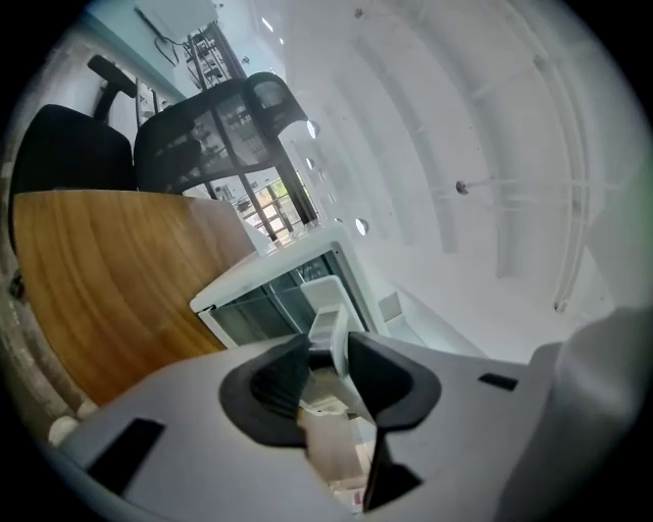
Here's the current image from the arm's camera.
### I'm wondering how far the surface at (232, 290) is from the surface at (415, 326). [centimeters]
471.5cm.

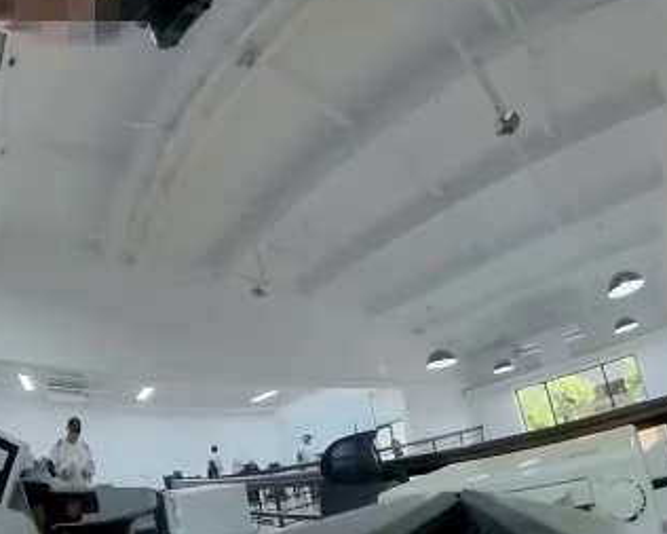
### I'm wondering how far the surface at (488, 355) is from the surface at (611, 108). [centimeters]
442.0cm.

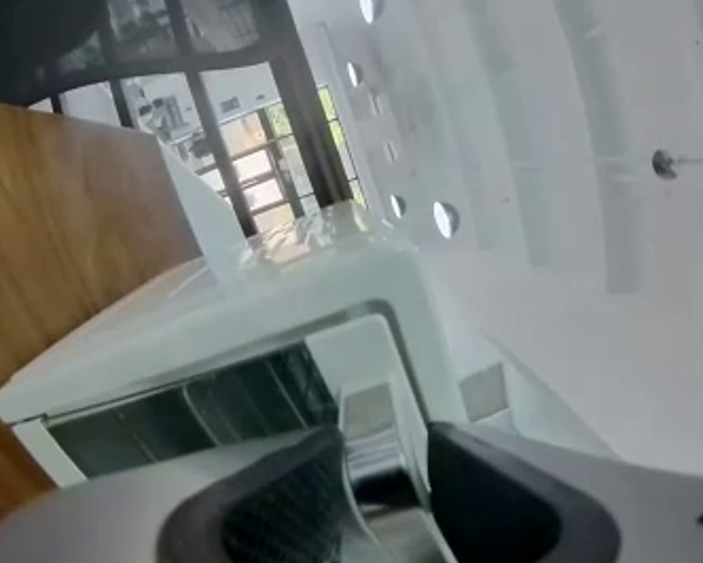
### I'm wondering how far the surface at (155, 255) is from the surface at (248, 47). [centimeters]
32.0cm.

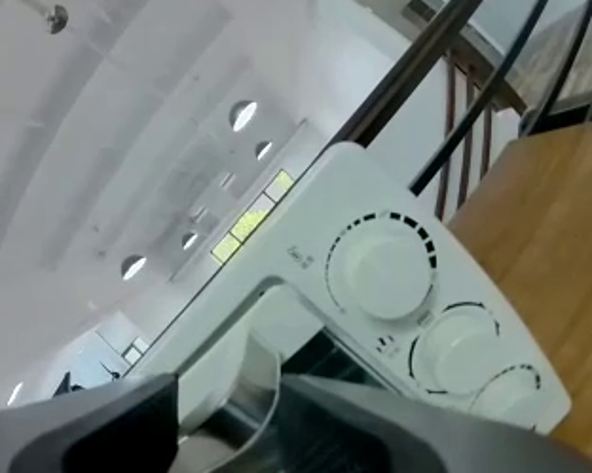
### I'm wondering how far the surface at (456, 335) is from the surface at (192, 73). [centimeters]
468.1cm.

